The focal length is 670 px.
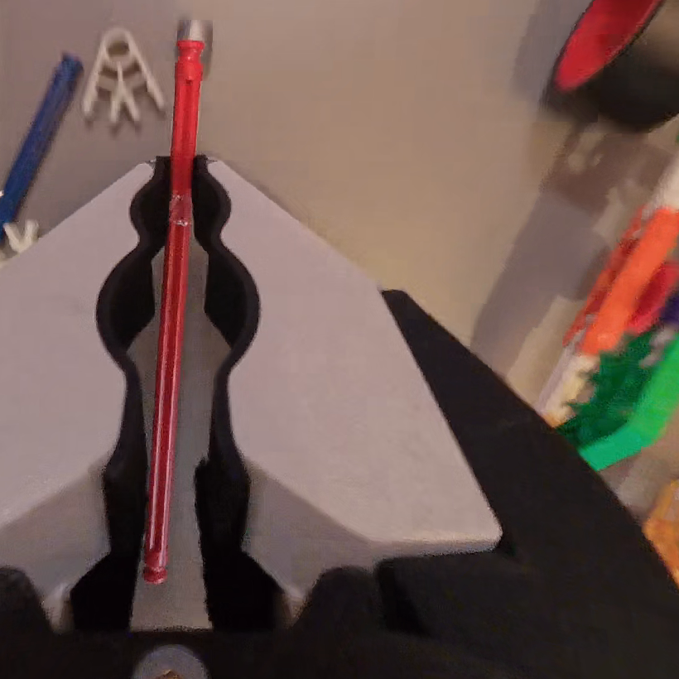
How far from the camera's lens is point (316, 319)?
0.092 m

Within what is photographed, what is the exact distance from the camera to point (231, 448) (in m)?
0.075

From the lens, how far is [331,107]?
0.583 feet

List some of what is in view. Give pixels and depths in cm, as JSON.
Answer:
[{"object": "long red rod", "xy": [171, 335], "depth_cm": 15.6}]

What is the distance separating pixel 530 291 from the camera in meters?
0.195

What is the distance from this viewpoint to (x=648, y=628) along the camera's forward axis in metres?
0.070

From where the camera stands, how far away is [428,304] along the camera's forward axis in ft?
0.629

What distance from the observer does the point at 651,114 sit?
158mm

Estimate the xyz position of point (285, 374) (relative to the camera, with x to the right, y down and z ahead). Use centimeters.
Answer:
(-0.8, 0.4, 8.4)

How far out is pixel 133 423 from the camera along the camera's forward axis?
2.97 inches
